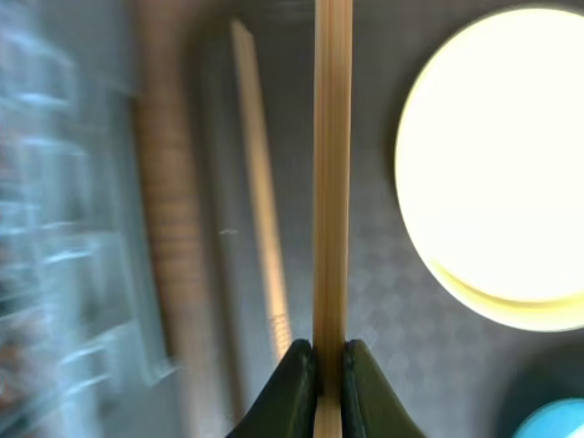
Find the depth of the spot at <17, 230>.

21.9 centimetres

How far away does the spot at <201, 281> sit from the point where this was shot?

23.2 centimetres

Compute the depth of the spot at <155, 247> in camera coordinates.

23.0 centimetres

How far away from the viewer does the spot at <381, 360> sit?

23.7 centimetres

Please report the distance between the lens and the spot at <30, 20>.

22.3 centimetres

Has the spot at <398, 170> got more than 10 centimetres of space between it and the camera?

yep

